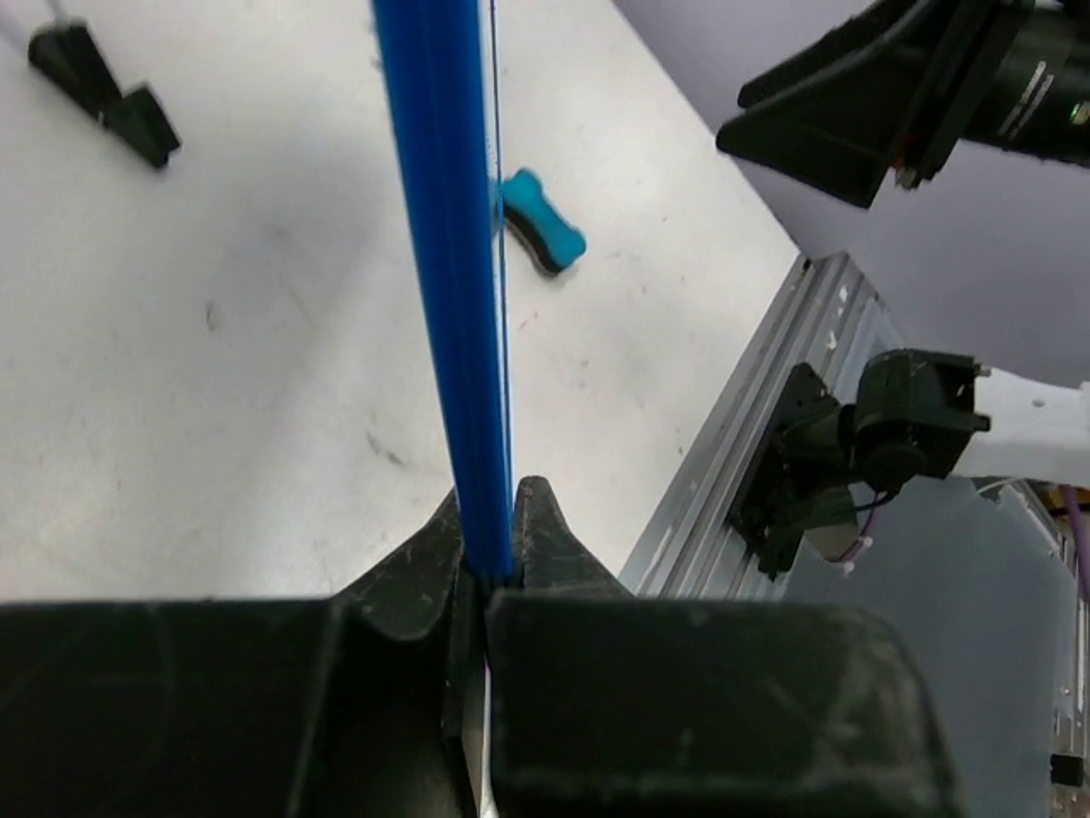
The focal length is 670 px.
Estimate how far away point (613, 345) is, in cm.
48.9
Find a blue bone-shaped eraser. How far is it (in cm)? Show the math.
Pixel: (554, 242)
Edge pixels: (506, 181), (571, 264)
Size in pixels = √((571 - 506)² + (264 - 181)²) = 105 px
True size ≈ 7.0 cm
Depth = focal length × true size / size in pixels = 670 × 7.0 / 105 = 44.7 cm
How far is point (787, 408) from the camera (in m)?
0.579
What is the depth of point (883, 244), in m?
0.704
